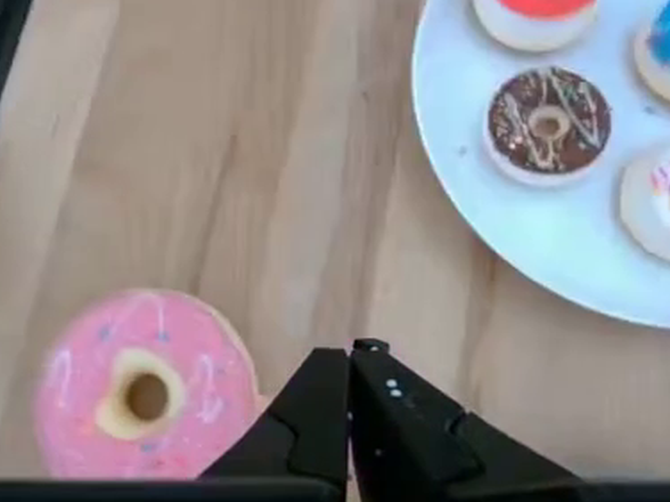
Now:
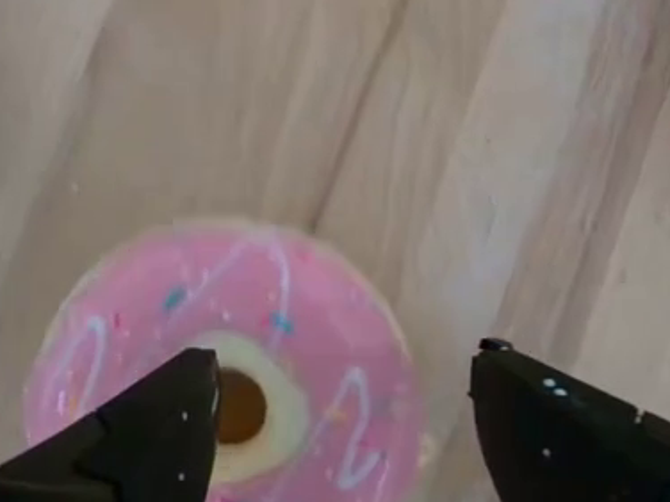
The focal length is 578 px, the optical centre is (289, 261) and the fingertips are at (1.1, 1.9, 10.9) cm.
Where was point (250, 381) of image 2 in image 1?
[151, 375]
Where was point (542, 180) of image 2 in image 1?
[326, 242]
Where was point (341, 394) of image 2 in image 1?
[197, 370]
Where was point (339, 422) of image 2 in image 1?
[198, 386]
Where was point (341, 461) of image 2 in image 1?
[202, 407]
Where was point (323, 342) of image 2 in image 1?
[185, 344]
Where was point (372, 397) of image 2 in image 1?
[214, 370]
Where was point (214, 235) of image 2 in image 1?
[124, 298]
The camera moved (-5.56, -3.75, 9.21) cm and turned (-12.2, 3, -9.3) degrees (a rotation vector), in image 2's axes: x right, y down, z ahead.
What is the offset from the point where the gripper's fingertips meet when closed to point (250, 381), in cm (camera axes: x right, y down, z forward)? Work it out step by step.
In image 1: (151, 375)
Lens distortion: small
With the camera's turn undone = (151, 375) rotated by (12.2, -3, 9.3) degrees = (114, 226)
Shift in y = 226 - 381 = -155 px
Pixels from centre = 226 - 261 = -35 px
Depth = (focal length · move down - pixels from centre · move ahead) / shift = (578 · (-3.75) - (-35) · 9.21) / (-155) = (-2167.5 - (-322.35)) / (-155) = -1845.15 / (-155) = 11.9 cm
Right of the camera = (x - centre x) · depth / focal length = (250 - 289) · 11.9 / 578 = -0.8 cm
Down from the camera = (y - centre y) · depth / focal length = (381 - 261) · 11.9 / 578 = 2.5 cm
From the fingertips = (right, down, depth) - fingertips = (-0.8, 2.5, 11.9) - (1.1, 1.9, 10.9) = (-1.9, 0.6, 1.0) cm
Is that point where the fingertips would close? maybe
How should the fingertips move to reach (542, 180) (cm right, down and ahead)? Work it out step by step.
In image 1: (326, 242)
Lens distortion: small
With the camera's turn undone = (326, 242) rotated by (12.2, -3, 9.3) degrees = (309, 121)
Shift in x = 309 - 542 = -233 px
Pixels from centre = 309 - 289 = 20 px
Depth = (focal length · move right - pixels from centre · move ahead) / shift = (578 · (-5.56) - 20 · 9.21) / (-233) = (-3213.68 - 184.2) / (-233) = -3397.88 / (-233) = 14.6 cm
Right of the camera = (x - centre x) · depth / focal length = (542 - 289) · 14.6 / 578 = 6.4 cm
Down from the camera = (y - centre y) · depth / focal length = (180 - 261) · 14.6 / 578 = -2.0 cm
From the fingertips = (right, down, depth) - fingertips = (6.4, -2.0, 14.6) - (1.1, 1.9, 10.9) = (5.3, -3.9, 3.7) cm
Is that point where the fingertips would close? no
